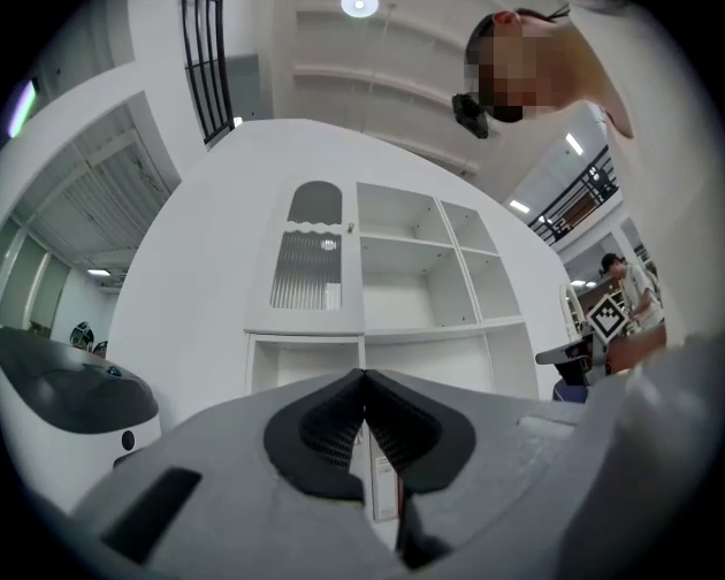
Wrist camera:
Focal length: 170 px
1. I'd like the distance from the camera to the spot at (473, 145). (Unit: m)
Roughly 3.581 m
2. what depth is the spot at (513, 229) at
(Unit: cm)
Roughly 137.1 cm
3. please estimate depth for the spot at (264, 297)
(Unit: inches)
Roughly 15.9 in
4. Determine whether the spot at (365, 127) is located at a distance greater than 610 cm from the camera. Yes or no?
No
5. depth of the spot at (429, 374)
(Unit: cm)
Roughly 66.4 cm
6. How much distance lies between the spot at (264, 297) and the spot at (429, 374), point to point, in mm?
Roughly 678 mm
